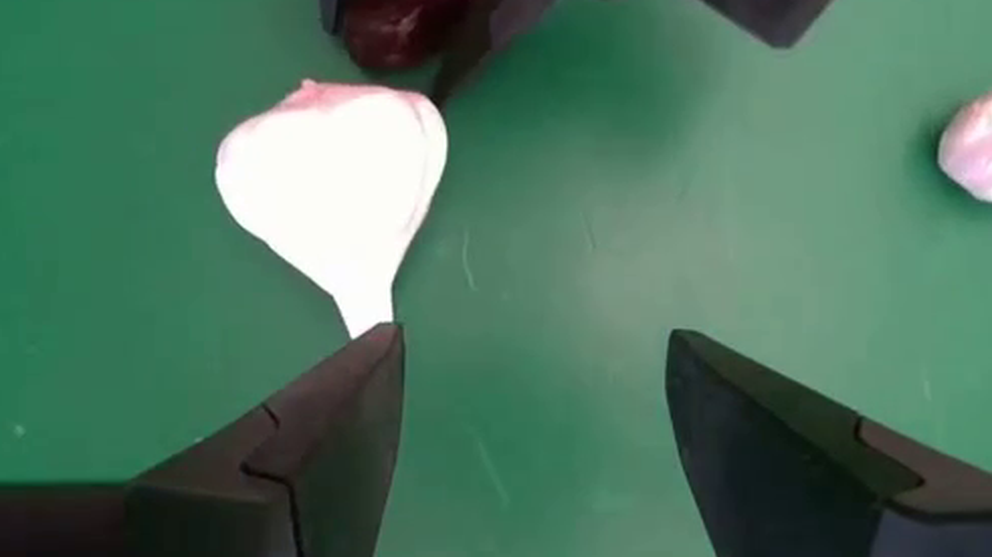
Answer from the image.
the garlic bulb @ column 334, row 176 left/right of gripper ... Left
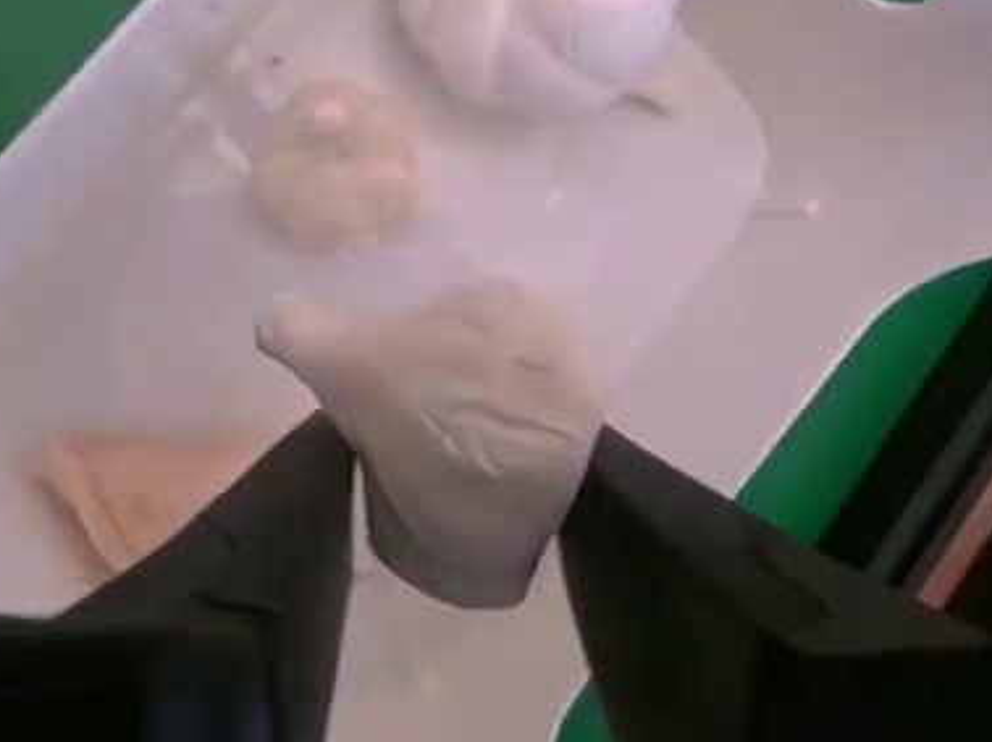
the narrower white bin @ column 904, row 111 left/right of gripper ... Right
